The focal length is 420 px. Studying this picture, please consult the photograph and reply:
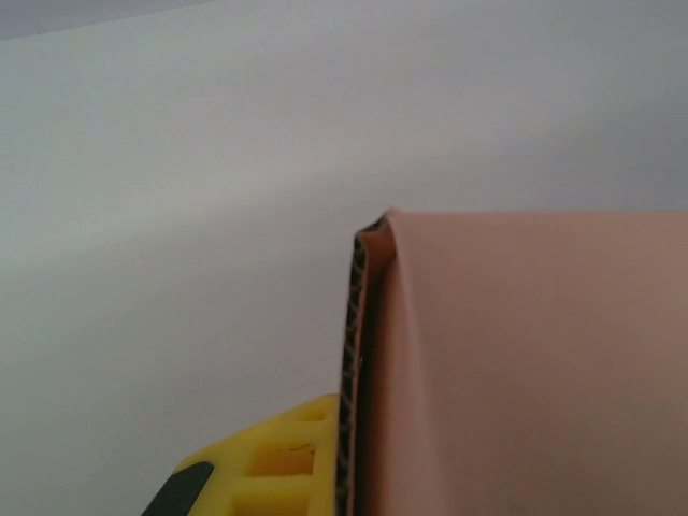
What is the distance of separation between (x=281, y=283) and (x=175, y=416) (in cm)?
6.1

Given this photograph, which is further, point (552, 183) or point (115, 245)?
point (552, 183)

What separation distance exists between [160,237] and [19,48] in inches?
8.16

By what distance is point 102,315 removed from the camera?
0.159 metres

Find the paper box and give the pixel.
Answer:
(516, 366)

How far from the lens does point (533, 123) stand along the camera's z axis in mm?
237

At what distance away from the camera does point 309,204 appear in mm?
196

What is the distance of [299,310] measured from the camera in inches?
6.39

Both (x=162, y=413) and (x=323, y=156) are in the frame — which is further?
(x=323, y=156)

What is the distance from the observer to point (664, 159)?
0.220m

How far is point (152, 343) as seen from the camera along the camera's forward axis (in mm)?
153

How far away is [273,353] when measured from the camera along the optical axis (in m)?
0.152

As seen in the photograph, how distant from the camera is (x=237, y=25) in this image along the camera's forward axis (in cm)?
30.0

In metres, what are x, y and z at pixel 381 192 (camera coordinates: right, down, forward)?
(0.019, -0.031, 0.201)

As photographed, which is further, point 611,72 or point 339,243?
point 611,72

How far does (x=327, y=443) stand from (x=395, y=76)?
244mm

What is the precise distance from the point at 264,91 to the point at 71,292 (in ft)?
0.504

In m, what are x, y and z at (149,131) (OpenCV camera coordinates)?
(-0.103, -0.068, 0.226)
